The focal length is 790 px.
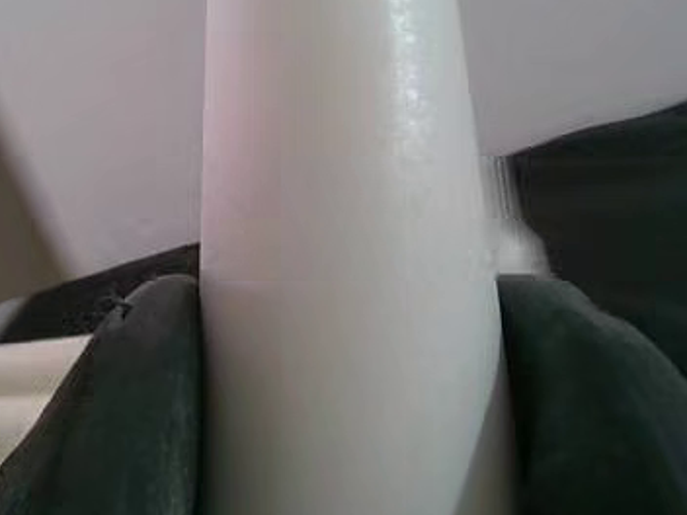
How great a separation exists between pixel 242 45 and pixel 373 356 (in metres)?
0.036

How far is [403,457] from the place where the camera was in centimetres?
7.1

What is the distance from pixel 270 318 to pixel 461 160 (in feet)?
0.086

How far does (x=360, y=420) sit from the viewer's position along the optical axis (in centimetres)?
7.1

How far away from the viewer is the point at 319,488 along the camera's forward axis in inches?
2.77

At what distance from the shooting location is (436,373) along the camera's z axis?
0.241 feet

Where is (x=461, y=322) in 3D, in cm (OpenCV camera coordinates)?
(1.1, 0.6, 7.6)

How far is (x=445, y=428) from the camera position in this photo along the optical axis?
0.238ft

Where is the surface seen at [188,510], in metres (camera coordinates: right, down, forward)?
(-0.014, 0.023, 0.072)

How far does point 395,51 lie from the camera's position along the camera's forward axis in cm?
8.1

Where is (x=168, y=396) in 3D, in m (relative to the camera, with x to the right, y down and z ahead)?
(-0.016, 0.012, 0.069)

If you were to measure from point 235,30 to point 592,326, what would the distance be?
1.88 inches

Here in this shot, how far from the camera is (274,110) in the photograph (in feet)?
0.265

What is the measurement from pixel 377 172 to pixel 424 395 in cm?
2.2

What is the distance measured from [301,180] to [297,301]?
0.040 feet

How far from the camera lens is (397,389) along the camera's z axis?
72mm

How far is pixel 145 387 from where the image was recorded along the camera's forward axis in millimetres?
69

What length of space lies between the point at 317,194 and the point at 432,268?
13 millimetres
